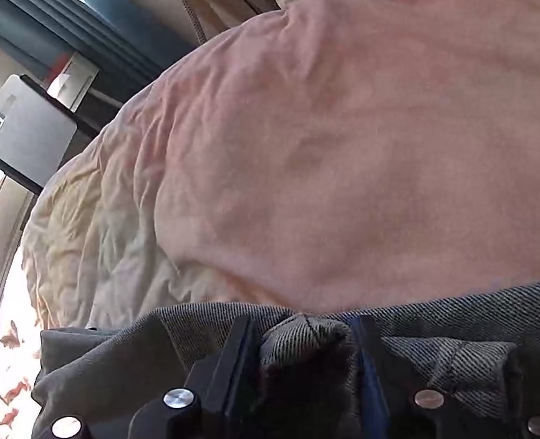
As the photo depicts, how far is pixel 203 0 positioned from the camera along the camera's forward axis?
45.34 inches

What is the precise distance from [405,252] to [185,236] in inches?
5.91

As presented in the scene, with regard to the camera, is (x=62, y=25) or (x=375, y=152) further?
(x=62, y=25)

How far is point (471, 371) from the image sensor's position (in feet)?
0.27

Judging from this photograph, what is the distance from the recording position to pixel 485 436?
6.2 centimetres

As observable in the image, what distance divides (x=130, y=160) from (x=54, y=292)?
20.3 cm

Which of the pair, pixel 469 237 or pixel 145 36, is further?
pixel 145 36

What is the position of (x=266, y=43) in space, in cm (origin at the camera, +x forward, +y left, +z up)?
(26.6, 0.4, 13.3)

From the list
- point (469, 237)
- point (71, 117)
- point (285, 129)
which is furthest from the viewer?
point (71, 117)

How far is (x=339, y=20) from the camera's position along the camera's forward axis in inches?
8.67

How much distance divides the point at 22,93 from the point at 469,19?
137.4 cm

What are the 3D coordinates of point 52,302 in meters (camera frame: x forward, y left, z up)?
(0.416, 0.276, -0.101)

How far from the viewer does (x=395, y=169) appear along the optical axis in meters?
0.16

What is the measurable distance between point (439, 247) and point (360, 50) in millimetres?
129

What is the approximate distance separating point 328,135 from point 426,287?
101 millimetres

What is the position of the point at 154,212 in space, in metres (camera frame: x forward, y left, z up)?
(0.301, 0.094, 0.006)

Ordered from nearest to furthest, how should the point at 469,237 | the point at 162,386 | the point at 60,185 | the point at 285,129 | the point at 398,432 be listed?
the point at 398,432 < the point at 469,237 < the point at 162,386 < the point at 285,129 < the point at 60,185

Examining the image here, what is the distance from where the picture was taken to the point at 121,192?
1.177ft

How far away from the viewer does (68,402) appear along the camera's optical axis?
0.17 m

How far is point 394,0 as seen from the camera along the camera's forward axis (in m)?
0.19

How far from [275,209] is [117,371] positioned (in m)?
0.11

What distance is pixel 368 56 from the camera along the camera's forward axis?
0.641ft
